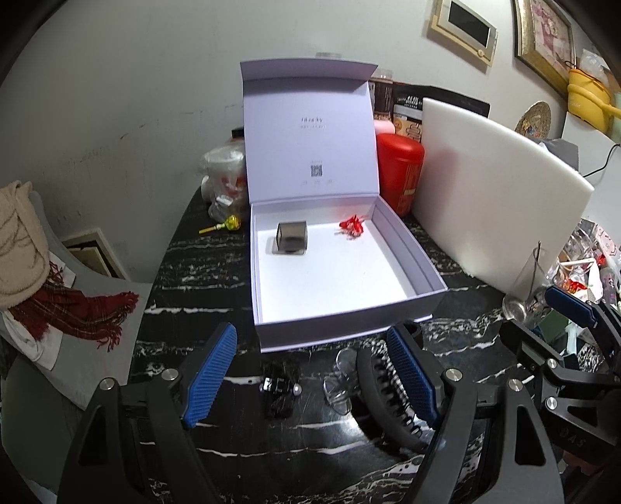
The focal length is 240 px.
From the lens, the spot at (300, 451) is about 17 cm away.
In the comparison between the spot at (408, 199) and the spot at (366, 280), the closer to the camera is the spot at (366, 280).
Of the two, the spot at (450, 327) and the spot at (219, 249), the farther is the spot at (219, 249).
